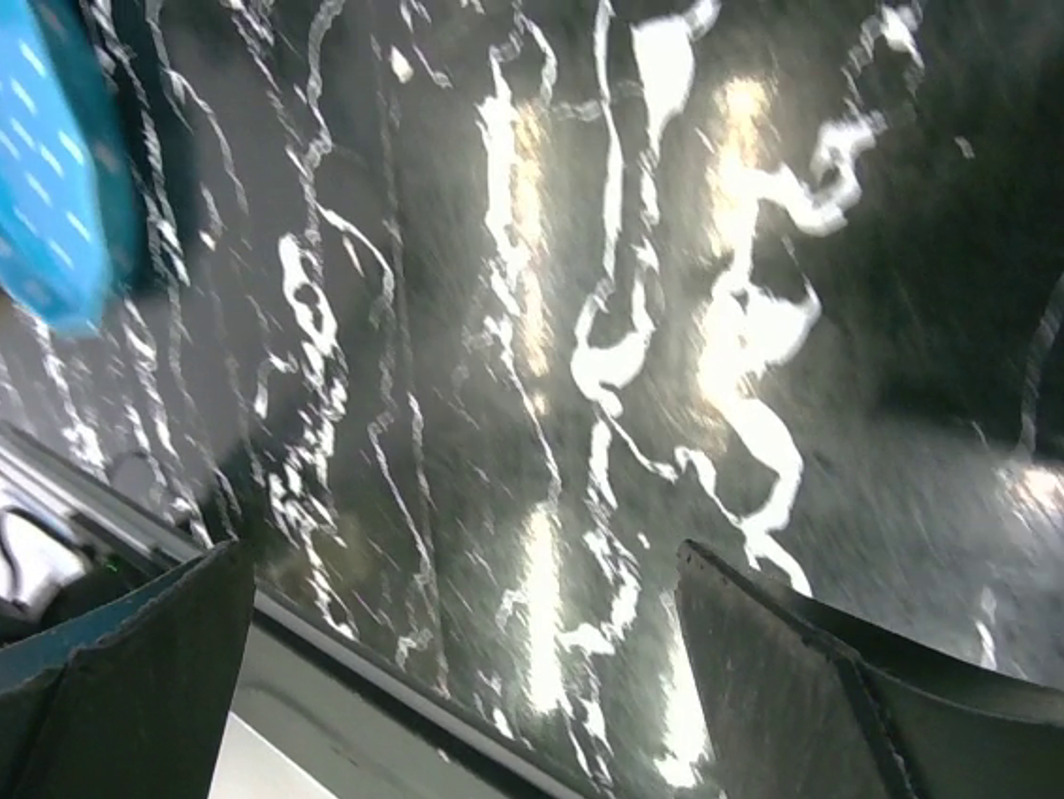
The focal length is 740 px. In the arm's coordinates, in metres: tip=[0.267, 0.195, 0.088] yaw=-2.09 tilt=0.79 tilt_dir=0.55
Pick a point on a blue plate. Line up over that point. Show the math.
Blue plate: at (0, 85)
Going straight down, the gripper lands at: (653, 423)
Offset right in the image ≈ -0.368 m
Offset up in the image ≈ 0.072 m
Image right, in the arm's axes = (cos(yaw), sin(yaw)) = (cos(-2.09), sin(-2.09)) = (-0.496, -0.868)
Image up, in the arm's axes = (-sin(yaw), cos(yaw)) = (0.868, -0.496)
Move = offset right · image right + offset up · image up = -0.368 · (-0.496, -0.868) + 0.072 · (0.868, -0.496) = (0.245, 0.284) m
New position = tip + move = (0.267, 0.195) + (0.245, 0.284) = (0.512, 0.479) m
Length of the move = √(0.245² + 0.284²) = 0.375 m
Lined up before moving (within 0.02 m)? 0.375 ≥ 0.02, so no
